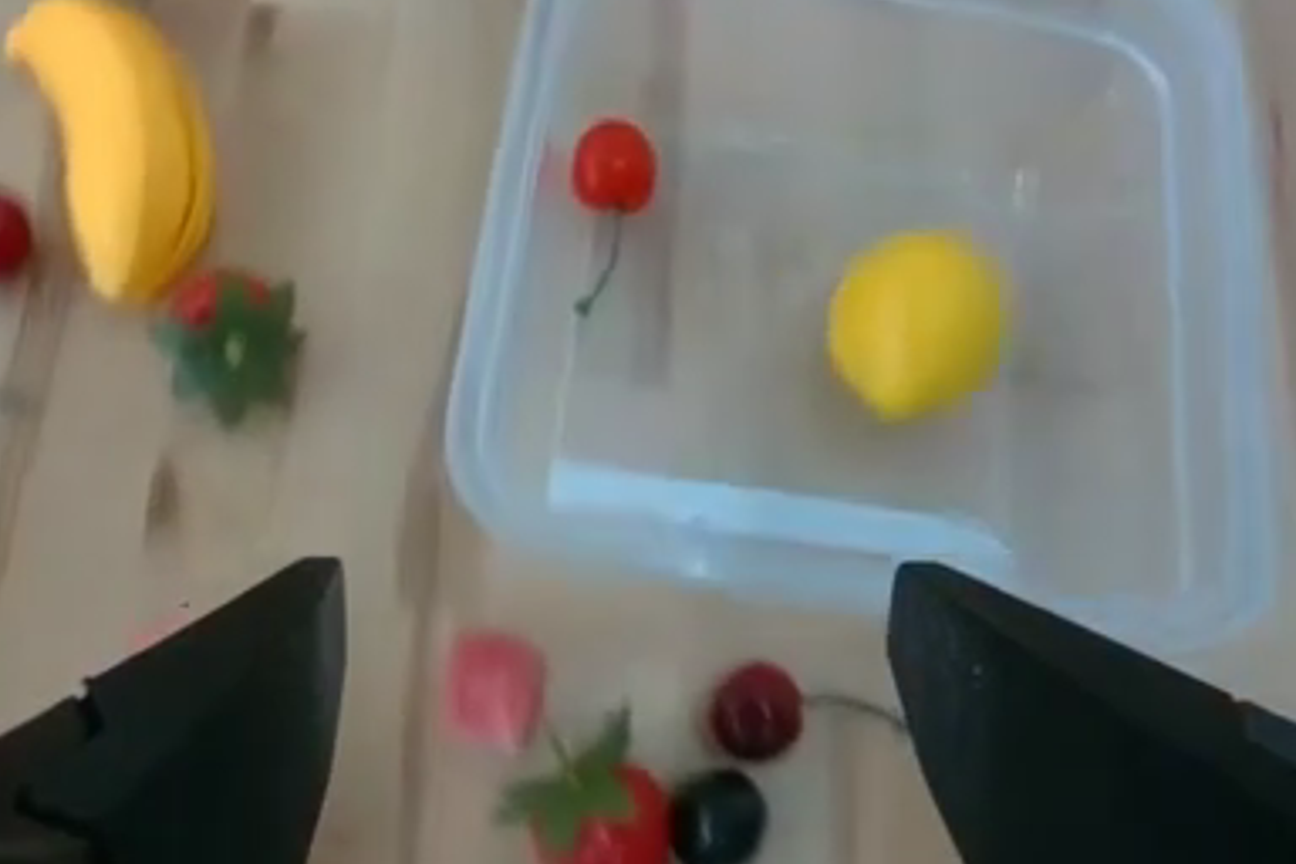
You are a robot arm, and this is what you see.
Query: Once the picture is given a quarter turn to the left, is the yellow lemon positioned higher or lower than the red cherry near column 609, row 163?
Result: higher
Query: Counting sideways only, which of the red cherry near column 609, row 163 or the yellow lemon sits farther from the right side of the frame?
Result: the red cherry
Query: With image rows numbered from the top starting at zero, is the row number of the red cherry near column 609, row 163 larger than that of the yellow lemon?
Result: no
